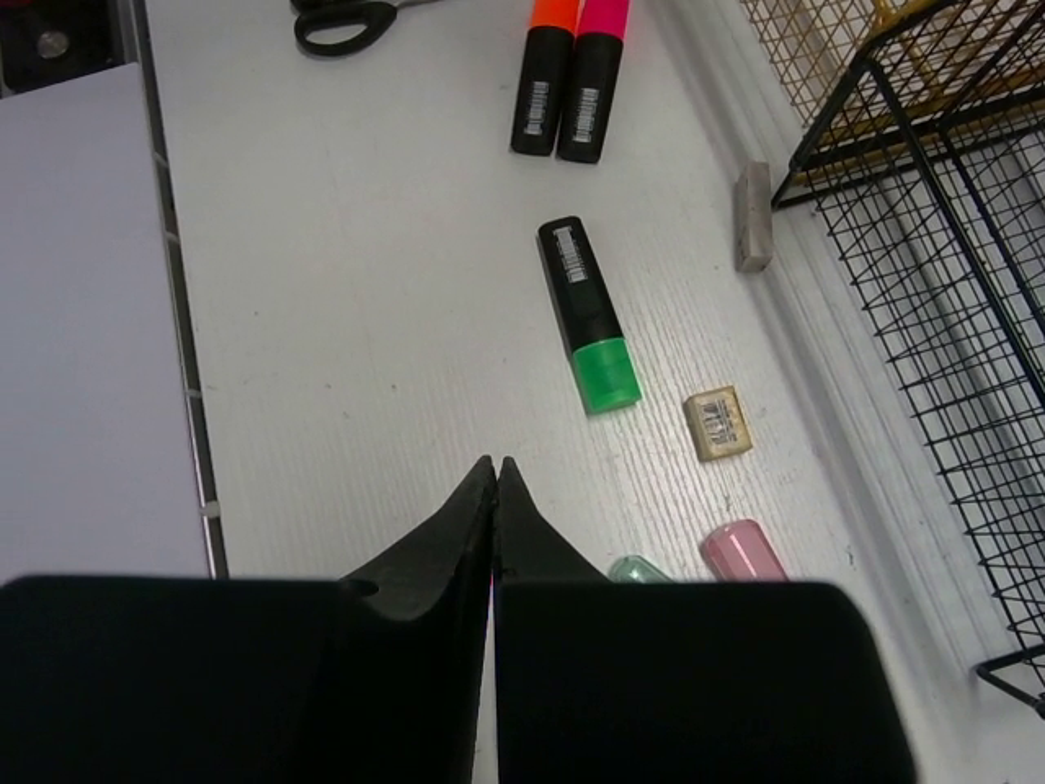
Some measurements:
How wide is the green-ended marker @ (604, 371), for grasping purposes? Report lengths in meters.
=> about 0.027m
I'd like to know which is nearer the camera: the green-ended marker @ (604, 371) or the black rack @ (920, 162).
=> the black rack
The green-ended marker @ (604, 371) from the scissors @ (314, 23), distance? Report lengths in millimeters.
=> about 282mm
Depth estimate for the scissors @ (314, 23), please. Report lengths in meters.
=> about 0.385m
